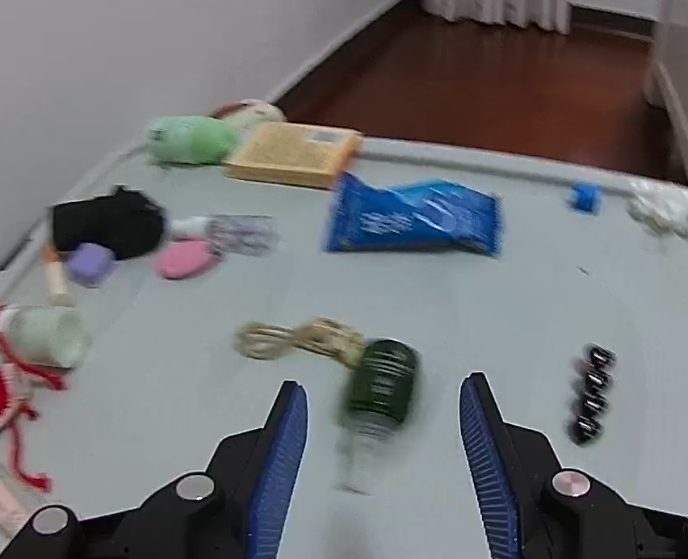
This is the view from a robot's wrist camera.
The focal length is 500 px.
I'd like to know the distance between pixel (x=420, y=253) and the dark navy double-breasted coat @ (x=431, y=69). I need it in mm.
No dark navy double-breasted coat in view.

